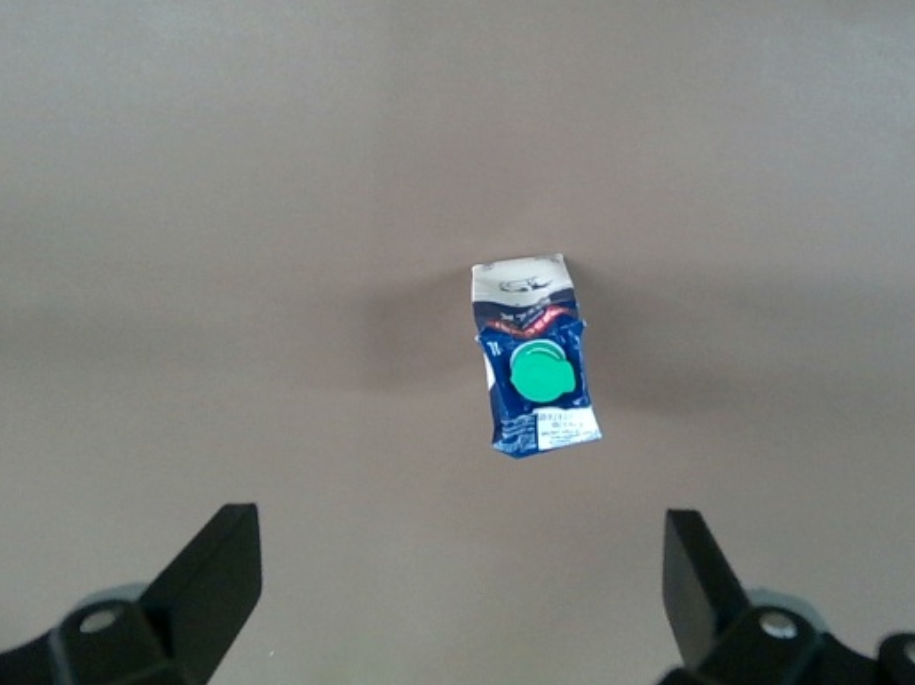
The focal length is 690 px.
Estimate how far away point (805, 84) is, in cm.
53.5
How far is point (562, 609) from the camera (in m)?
0.641
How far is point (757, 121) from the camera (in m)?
0.541
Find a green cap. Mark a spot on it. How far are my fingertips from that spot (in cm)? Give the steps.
Where the fingertips would meet: at (468, 526), depth ≈ 16.4 cm
Green cap: at (542, 378), depth ≈ 38.1 cm
Ahead = object depth - fingertip depth = 38.1 - 16.4 = 21.7 cm
Right of the fingertips ≈ 2.7 cm
Down from the fingertips ≈ -0.3 cm
Straight-line distance = √(ahead² + right² + down²) = √(21.7² + 2.7² + (-0.3)²) = 21.9 cm
